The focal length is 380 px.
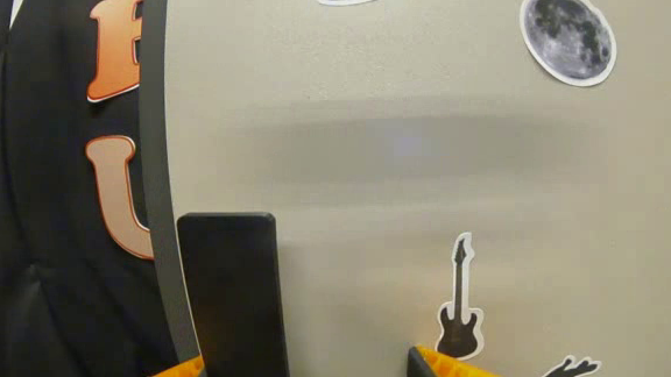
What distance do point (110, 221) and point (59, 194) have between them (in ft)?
0.54

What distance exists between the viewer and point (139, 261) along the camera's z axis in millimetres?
673

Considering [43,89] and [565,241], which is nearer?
[565,241]

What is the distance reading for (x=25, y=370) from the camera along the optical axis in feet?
1.90

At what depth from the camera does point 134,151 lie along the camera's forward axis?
645 millimetres

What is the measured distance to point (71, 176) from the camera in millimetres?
675

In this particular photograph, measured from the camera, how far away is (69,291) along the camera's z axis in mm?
686

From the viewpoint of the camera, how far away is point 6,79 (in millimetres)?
663

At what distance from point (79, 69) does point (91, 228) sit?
0.40m

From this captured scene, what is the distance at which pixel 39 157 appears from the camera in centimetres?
67.5

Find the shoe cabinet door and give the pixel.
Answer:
[450, 149]

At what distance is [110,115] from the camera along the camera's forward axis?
2.142 feet

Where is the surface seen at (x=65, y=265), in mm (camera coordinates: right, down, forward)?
(-606, 196, 688)

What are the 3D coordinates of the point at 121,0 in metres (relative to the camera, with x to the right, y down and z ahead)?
(-0.456, -0.474, 0.636)

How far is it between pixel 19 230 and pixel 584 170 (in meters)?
0.98

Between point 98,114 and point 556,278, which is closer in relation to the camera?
point 556,278

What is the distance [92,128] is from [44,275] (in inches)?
16.06

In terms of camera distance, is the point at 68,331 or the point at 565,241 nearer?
the point at 565,241
